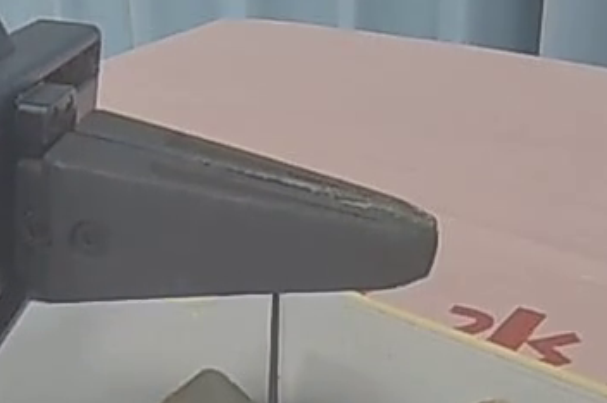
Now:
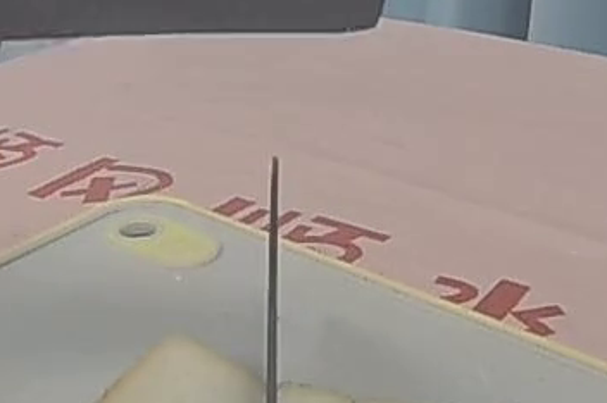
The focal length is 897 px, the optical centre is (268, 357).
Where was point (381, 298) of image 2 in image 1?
[397, 331]
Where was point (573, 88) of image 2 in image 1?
[586, 106]
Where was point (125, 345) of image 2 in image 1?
[144, 384]
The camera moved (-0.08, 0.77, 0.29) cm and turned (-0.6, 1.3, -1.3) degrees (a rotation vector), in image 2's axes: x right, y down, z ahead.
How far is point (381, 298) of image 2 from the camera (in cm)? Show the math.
Match in image 1: (397, 331)
Lens distortion: small
With the camera's turn undone = (397, 331) rotated by (0.6, -1.3, 1.3) degrees = (377, 324)
Disparity in y = 324 - 298 = 26 px
Pixels from centre = 324 - 357 = -33 px
Depth = (focal length · move down - pixels from centre · move ahead) / disparity = (897 · 0.77 - (-33) · 0.29) / 26 = (690.69 - (-9.57)) / 26 = 700.26 / 26 = 26.9 cm
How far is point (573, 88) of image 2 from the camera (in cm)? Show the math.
Match in image 1: (586, 106)
Lens distortion: too large to triangulate
Depth by eye ≈ 45.8 cm
